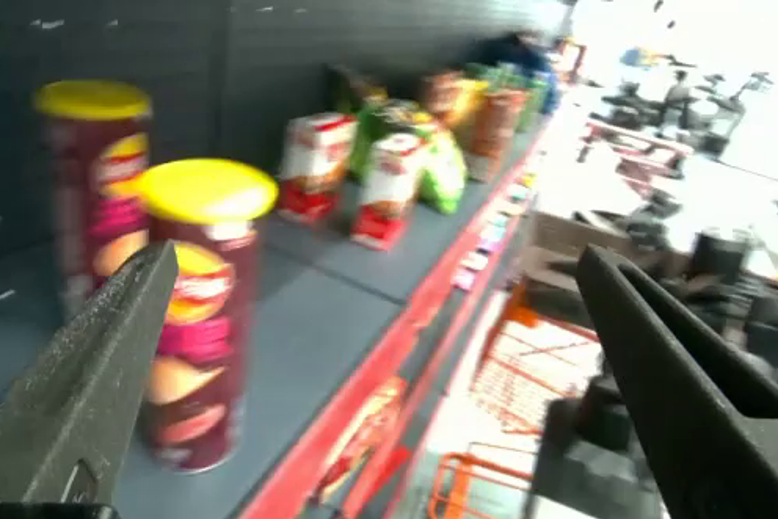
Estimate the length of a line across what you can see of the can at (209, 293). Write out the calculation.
Physical span ≈ 21.8 cm
Opposite edges: (209, 159), (209, 468)
Span in the image = 468 - 159 = 309 px
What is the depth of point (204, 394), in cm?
32.6
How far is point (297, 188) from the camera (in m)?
0.766
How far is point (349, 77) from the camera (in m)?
0.852
